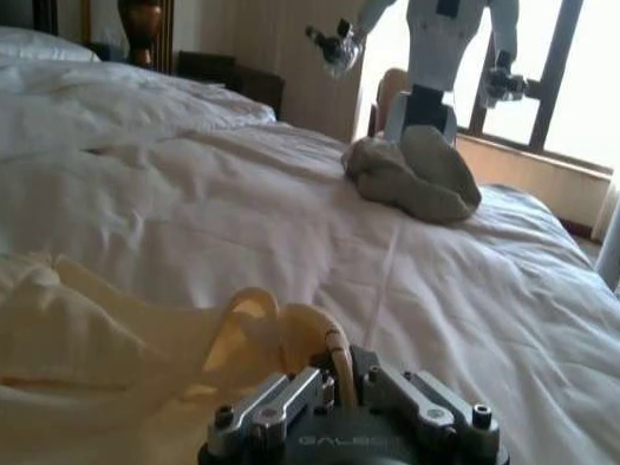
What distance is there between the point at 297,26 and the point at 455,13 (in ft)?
6.630

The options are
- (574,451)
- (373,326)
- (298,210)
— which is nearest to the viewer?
(574,451)

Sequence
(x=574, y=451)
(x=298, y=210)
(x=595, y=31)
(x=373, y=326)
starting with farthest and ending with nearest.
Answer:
(x=595, y=31), (x=298, y=210), (x=373, y=326), (x=574, y=451)

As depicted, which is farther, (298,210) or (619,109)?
(619,109)

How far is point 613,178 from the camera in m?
3.541

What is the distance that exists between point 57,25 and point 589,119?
14.430 ft

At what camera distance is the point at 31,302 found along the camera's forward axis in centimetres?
31.9

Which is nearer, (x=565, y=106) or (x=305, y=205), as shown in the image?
(x=305, y=205)

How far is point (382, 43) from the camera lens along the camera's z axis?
11.400 ft

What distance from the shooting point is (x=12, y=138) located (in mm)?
656

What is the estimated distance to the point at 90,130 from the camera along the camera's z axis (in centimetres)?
79.9

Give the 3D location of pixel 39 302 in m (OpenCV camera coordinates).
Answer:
(-0.224, 0.044, 0.320)

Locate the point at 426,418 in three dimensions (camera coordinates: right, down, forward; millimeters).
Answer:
(40, 48, 130)

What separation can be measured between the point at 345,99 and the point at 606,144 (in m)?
2.694

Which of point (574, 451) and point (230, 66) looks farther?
point (230, 66)

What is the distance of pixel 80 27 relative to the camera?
1937mm

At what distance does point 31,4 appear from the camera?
5.491 feet

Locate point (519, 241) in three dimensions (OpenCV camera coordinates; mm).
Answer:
(463, 15, 836)

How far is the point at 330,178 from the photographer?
0.989 metres

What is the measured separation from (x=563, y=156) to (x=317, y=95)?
2604 mm

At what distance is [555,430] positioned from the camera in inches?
13.93

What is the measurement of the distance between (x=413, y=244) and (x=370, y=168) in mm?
351

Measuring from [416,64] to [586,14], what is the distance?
10.589 feet
